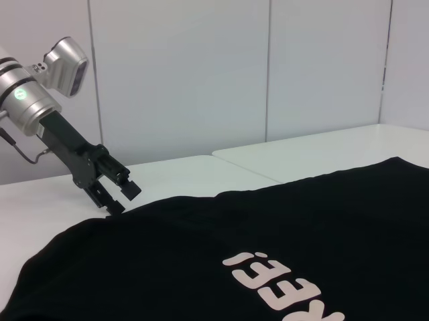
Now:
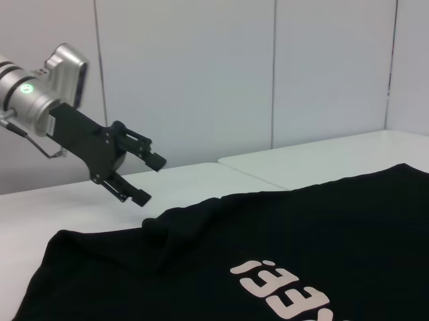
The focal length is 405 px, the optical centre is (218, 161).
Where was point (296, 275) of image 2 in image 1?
[288, 267]
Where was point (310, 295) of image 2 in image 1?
[302, 287]
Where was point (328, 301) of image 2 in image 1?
[319, 292]
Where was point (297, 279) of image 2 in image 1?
[290, 270]
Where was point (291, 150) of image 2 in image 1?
[285, 143]
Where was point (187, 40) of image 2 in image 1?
[181, 31]
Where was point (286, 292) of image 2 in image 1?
[278, 284]
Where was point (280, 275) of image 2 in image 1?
[272, 266]
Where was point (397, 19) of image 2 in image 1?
[393, 13]
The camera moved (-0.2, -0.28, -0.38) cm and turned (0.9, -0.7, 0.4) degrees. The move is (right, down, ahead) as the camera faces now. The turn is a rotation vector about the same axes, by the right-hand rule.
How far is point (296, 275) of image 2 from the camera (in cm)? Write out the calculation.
Match in image 1: (288, 267)
Lens distortion: small
With the camera's turn undone = (288, 267) rotated by (-0.9, 0.7, -0.4) degrees = (294, 274)
Shift in x = 294 − 296 = -2 px, too small to triangulate
Estimated depth ≈ 41.8 cm
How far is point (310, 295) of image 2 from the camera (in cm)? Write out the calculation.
Match in image 1: (302, 287)
Lens distortion: small
With the camera's turn undone = (302, 287) rotated by (-0.9, 0.7, -0.4) degrees = (309, 294)
Shift in x = 309 − 310 = -1 px, too small to triangulate
Estimated depth ≈ 38.1 cm
